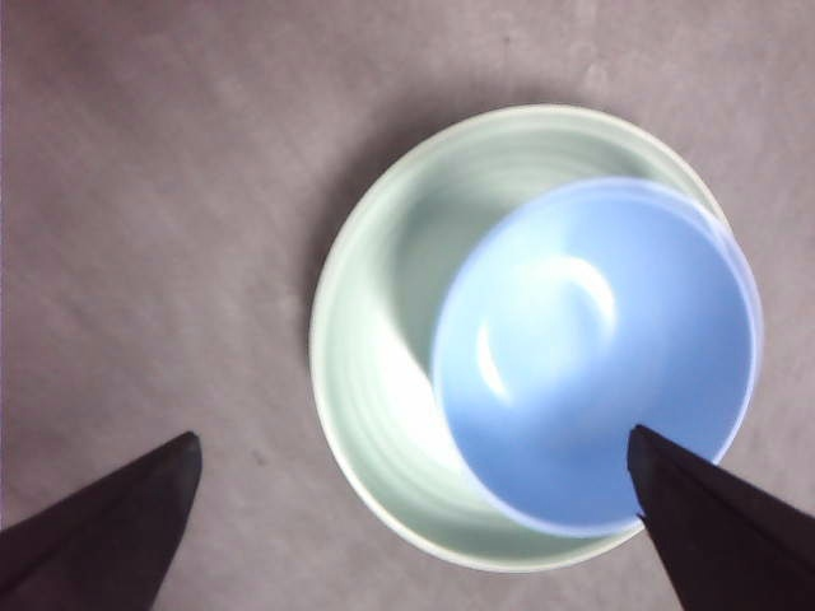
**The bowl located at (592, 345) left of the gripper? Reply YES or NO.**
NO.

**I need the approach-axis distance from the fingertips to the bowl located at (592, 345). I need it in cm. Just the number.**
14.6

